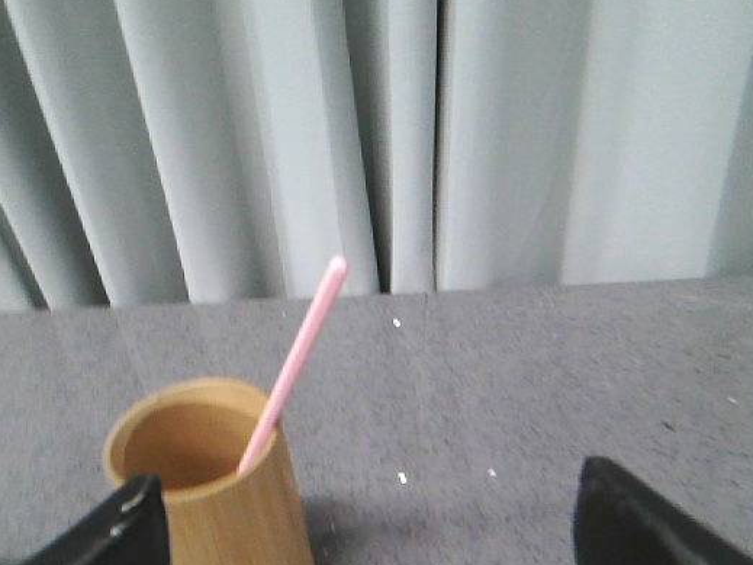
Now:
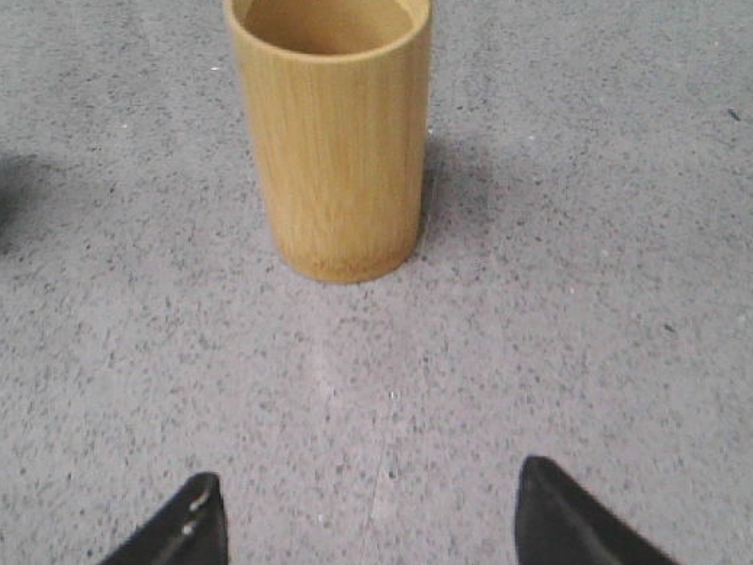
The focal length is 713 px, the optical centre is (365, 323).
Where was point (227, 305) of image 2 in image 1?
out of view
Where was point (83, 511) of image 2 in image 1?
out of view
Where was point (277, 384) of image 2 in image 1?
out of view
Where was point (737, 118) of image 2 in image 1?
[670, 429]
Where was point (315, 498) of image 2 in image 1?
out of view
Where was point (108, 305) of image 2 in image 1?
out of view
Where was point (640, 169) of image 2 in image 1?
hidden
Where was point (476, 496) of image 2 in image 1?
out of view
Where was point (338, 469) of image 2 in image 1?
out of view
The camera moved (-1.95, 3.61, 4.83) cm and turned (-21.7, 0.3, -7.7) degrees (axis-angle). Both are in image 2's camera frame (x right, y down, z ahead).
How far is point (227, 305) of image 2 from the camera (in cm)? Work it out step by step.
Match in image 1: out of view, so can't triangulate
Estimated depth ≈ 35.0 cm
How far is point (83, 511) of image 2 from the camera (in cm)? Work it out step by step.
Match in image 1: out of view, so can't triangulate
Estimated depth ≈ 29.0 cm
